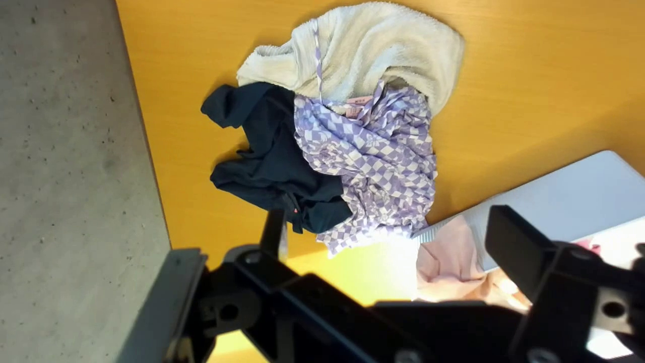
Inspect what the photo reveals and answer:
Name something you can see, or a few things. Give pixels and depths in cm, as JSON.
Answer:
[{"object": "grey concrete pillar", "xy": [76, 176], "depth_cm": 54.5}, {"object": "rumpled blackish garment", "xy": [277, 157], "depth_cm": 62.0}]

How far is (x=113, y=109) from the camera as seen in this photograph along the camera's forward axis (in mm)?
594

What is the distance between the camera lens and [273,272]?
0.104 metres

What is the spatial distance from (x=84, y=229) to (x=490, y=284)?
0.655m

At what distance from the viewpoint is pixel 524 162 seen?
2.035 feet

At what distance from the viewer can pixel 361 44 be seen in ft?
1.741

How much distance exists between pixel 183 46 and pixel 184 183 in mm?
279

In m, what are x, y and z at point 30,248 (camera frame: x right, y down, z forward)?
(-0.384, 0.087, 0.487)

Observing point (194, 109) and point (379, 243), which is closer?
point (194, 109)

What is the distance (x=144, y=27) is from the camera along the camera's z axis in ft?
1.917

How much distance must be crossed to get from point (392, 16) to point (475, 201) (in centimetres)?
36.4

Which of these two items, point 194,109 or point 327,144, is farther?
point 194,109

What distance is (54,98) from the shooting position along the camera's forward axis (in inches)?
19.13

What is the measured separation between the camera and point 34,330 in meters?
0.513

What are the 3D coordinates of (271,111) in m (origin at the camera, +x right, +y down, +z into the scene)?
(-0.084, -0.117, 0.609)

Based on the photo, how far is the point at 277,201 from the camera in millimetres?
700

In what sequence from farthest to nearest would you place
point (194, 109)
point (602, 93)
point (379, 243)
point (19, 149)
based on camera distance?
point (379, 243)
point (194, 109)
point (602, 93)
point (19, 149)

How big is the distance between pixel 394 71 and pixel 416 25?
0.066 m
